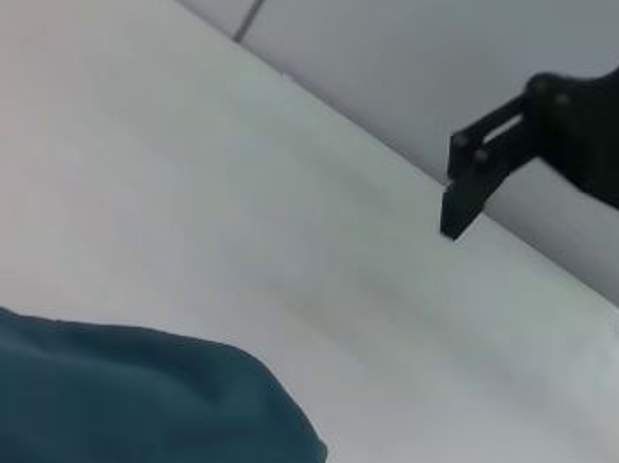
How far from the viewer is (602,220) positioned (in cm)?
81.7

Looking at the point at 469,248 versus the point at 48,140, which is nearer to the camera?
the point at 48,140

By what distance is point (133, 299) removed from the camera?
50.2 cm

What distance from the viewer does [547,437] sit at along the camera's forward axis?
0.605 meters

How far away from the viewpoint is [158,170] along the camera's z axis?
24.08 inches

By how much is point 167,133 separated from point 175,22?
18.3 cm

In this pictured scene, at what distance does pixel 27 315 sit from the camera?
45.6 cm

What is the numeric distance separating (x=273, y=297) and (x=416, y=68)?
1.024 ft

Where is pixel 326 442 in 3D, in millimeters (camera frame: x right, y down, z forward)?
(8, 95, 493)

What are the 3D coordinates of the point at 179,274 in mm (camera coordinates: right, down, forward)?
(-64, 21, 538)

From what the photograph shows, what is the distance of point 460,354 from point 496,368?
2.6cm

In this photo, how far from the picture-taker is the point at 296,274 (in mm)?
600

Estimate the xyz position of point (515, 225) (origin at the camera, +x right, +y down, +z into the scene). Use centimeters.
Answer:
(16.2, -0.5, 83.8)

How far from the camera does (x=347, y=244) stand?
663 mm

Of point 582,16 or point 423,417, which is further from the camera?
point 582,16

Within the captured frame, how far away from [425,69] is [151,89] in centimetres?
22.7

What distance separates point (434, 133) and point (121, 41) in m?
0.250

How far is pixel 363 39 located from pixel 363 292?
26.9cm

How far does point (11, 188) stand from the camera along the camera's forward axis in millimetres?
524

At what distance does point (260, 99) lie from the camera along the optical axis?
777 mm
